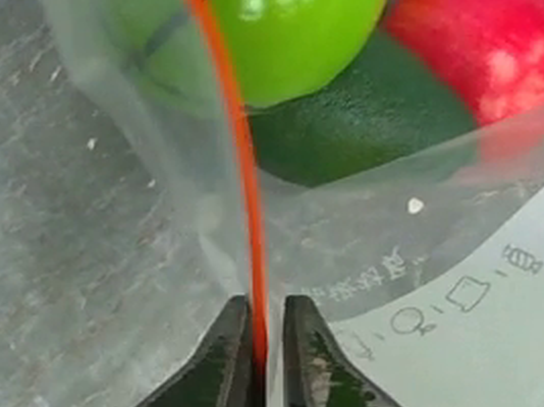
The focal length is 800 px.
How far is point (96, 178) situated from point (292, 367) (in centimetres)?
18.5

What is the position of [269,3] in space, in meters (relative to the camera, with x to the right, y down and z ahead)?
(0.000, -0.045, 0.179)

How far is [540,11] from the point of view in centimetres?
27.1

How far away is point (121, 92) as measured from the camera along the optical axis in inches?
11.11

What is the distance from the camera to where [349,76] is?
240 millimetres

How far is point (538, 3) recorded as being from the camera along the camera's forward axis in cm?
27.2

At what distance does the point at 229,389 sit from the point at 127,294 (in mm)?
192

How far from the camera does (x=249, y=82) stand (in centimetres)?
19.4

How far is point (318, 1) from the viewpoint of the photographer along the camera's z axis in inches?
7.21

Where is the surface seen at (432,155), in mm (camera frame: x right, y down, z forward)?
(52, -16, 259)

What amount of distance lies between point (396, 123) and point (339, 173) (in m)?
0.025

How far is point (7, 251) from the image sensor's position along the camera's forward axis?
270 millimetres

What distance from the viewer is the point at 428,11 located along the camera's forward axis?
10.70 inches

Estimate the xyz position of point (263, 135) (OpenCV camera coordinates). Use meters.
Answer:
(-0.002, -0.021, 0.251)

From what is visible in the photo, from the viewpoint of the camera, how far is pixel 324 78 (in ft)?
0.674
